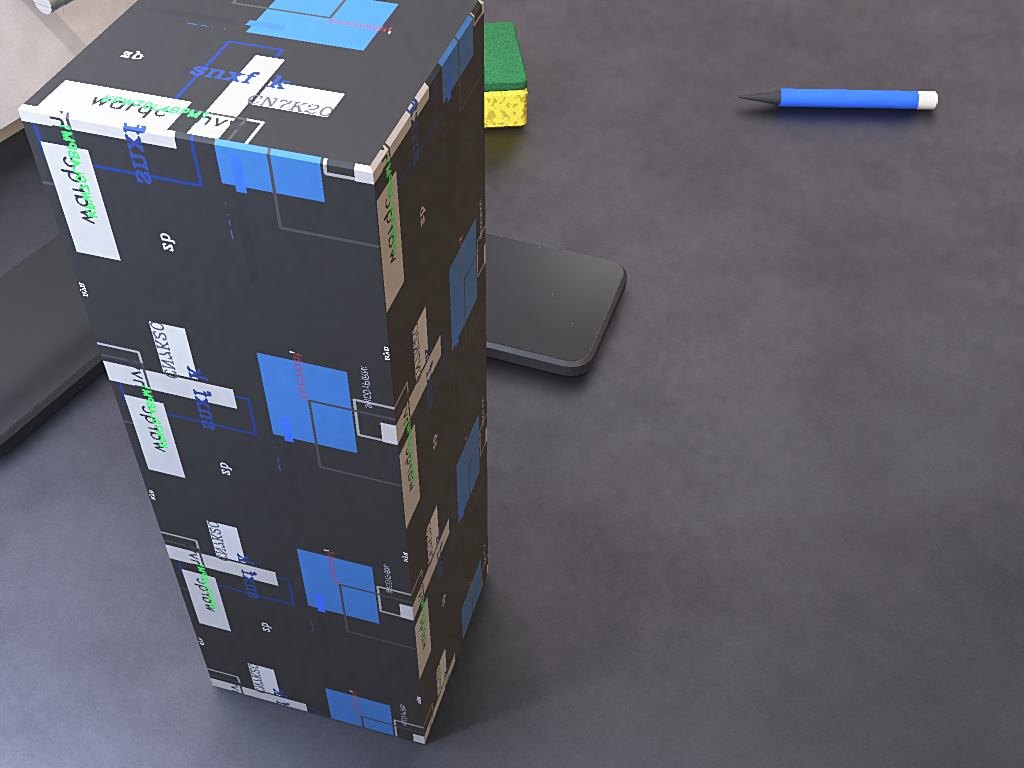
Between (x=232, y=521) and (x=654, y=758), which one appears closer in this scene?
(x=232, y=521)

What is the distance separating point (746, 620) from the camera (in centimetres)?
37.7

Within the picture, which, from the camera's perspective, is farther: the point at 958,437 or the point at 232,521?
the point at 958,437

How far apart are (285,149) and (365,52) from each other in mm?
36

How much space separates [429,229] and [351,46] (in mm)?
39

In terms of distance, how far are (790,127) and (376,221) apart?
42.8 cm

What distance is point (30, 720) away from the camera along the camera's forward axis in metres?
0.349

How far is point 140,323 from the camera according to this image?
244 millimetres

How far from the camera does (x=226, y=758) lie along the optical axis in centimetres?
34.1

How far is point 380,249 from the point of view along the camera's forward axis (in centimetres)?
21.0

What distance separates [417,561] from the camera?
0.944ft

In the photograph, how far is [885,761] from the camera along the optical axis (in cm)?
34.3

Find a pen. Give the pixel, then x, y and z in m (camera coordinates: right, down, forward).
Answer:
(847, 98), at (0.174, -0.148, 0.593)

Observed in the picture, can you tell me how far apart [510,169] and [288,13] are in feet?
1.067

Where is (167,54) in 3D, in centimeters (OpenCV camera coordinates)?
(-6.8, -6.5, 22.4)

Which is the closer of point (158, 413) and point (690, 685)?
point (158, 413)

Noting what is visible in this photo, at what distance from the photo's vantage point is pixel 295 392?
24.6 cm

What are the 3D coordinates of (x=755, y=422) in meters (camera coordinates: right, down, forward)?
(0.094, 0.015, 0.440)
